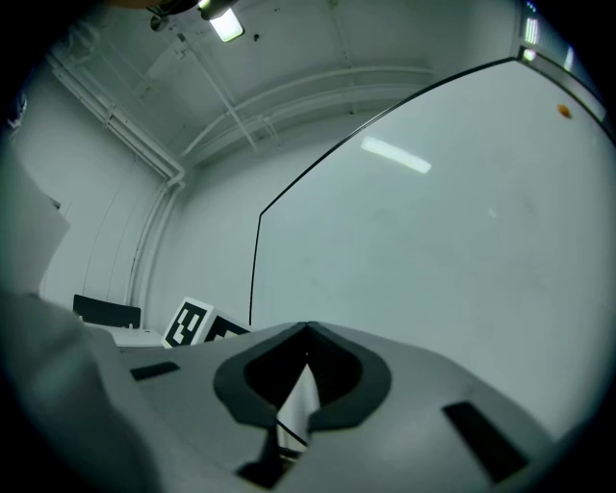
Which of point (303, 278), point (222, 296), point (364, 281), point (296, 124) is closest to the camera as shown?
point (364, 281)

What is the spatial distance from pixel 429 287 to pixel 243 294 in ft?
3.589

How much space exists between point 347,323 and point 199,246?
1637mm

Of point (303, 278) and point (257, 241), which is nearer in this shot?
point (303, 278)

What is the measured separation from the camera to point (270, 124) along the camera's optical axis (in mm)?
1319

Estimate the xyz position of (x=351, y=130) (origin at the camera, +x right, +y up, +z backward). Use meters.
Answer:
(0.478, 1.311, -1.334)

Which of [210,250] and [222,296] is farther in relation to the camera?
[210,250]

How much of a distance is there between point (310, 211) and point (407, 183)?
26.3 cm

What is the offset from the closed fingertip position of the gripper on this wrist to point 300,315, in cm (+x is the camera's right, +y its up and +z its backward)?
(-1.4, -11.7, -23.6)

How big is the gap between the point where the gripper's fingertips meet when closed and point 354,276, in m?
0.181

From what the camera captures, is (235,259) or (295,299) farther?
(235,259)

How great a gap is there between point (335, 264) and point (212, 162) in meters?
2.853

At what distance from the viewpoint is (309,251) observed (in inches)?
14.85

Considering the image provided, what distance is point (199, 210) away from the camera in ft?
5.116

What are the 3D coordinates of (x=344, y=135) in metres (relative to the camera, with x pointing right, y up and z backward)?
(0.381, 1.223, -1.330)

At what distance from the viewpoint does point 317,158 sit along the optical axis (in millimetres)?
1280

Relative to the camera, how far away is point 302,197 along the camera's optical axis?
46.9 cm

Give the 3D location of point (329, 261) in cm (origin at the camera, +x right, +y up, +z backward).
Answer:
(4.6, -3.1, -31.8)

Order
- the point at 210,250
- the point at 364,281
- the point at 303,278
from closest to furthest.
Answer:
the point at 364,281
the point at 303,278
the point at 210,250

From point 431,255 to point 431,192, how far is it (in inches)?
4.13

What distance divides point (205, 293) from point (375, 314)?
4.567ft

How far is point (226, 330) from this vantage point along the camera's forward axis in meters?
0.120

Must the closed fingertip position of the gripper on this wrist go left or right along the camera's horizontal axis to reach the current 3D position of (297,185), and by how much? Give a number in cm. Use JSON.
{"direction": "left", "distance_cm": 3.5}

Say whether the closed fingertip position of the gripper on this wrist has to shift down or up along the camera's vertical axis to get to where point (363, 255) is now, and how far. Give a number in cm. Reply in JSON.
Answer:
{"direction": "up", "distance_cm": 3.8}

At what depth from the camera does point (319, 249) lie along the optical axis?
0.351 meters

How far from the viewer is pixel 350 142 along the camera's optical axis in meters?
0.358

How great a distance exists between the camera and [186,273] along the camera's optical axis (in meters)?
1.258
